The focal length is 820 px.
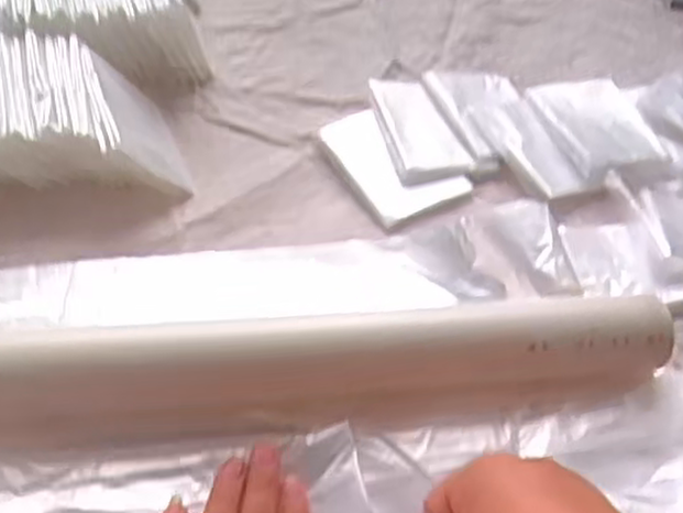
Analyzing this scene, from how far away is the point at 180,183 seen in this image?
478 mm

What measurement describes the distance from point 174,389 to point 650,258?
27.4 centimetres

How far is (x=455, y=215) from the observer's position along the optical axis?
47.2 cm

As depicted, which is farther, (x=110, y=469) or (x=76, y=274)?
(x=76, y=274)

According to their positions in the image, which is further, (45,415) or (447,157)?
(447,157)

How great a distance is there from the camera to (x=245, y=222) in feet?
1.543

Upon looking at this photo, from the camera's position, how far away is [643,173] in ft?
1.692

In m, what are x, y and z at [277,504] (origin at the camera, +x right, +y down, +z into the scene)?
(-0.027, 0.106, 0.352)

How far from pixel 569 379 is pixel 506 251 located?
82 millimetres

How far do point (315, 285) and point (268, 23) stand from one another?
0.793ft

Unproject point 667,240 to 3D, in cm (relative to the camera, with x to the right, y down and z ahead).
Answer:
(18.3, -0.9, 47.3)

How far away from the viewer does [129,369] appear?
380mm

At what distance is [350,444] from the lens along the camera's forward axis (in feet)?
1.226

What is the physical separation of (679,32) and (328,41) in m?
0.274

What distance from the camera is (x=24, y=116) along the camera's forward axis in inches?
17.32

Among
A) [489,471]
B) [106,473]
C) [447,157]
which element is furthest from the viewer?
[447,157]

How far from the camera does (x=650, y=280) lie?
18.39 inches

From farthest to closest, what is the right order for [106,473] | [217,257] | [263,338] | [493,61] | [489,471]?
[493,61], [217,257], [263,338], [106,473], [489,471]

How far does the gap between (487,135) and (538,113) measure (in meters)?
0.044

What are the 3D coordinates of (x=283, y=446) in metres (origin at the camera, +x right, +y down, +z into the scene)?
(-0.026, 0.085, 0.368)

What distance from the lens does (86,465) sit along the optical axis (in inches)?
14.14

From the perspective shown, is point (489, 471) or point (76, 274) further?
point (76, 274)

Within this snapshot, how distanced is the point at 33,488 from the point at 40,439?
0.022 metres
